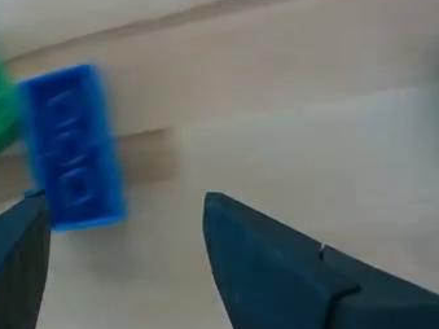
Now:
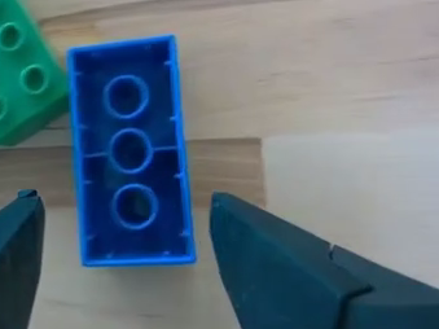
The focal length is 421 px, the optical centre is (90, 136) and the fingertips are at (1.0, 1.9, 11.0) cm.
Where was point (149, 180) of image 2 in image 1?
[86, 168]
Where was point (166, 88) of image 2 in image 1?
[91, 102]
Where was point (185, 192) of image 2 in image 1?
[115, 173]
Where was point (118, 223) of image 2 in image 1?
[68, 200]
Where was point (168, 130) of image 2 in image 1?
[94, 130]
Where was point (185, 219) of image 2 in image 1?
[115, 190]
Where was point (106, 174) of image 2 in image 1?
[56, 166]
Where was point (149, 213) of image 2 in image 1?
[88, 189]
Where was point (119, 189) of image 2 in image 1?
[66, 176]
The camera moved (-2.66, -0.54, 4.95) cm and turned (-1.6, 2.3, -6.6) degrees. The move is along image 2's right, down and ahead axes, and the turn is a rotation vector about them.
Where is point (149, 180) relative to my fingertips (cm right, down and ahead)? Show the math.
In image 1: (86, 168)
Lens distortion: small
Without the rotation = (86, 168) rotated by (1.6, -2.3, 6.6) degrees = (66, 155)
Disparity in x = 66 - 149 = -83 px
Pixels from centre = 66 - 90 = -24 px
Depth = (focal length * move right - pixels from centre * move ahead) / disparity = (421 * (-2.66) - (-24) * 4.95) / (-83) = (-1119.86 - (-118.8)) / (-83) = -1001.06 / (-83) = 12.1 cm
Right of the camera = (x - centre x) * depth / focal length = (149 - 90) * 12.1 / 421 = 1.7 cm
Down from the camera = (y - centre y) * depth / focal length = (180 - 136) * 12.1 / 421 = 1.3 cm
From the fingertips = (right, down, depth) - fingertips = (1.7, 1.3, 12.1) - (1.0, 1.9, 11.0) = (0.7, -0.6, 1.1) cm
Between the fingers? maybe
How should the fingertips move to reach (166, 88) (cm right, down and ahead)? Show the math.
In image 1: (91, 102)
Lens distortion: small
Without the rotation = (91, 102) rotated by (1.6, -2.3, 6.6) degrees = (79, 90)
Disparity in x = 79 - 166 = -87 px
Pixels from centre = 79 - 90 = -11 px
Depth = (focal length * move right - pixels from centre * move ahead) / disparity = (421 * (-2.66) - (-11) * 4.95) / (-87) = (-1119.86 - (-54.45)) / (-87) = -1065.41 / (-87) = 12.2 cm
Right of the camera = (x - centre x) * depth / focal length = (166 - 90) * 12.2 / 421 = 2.2 cm
Down from the camera = (y - centre y) * depth / focal length = (88 - 136) * 12.2 / 421 = -1.4 cm
From the fingertips = (right, down, depth) - fingertips = (2.2, -1.4, 12.2) - (1.0, 1.9, 11.0) = (1.2, -3.3, 1.2) cm
Between the fingers? no
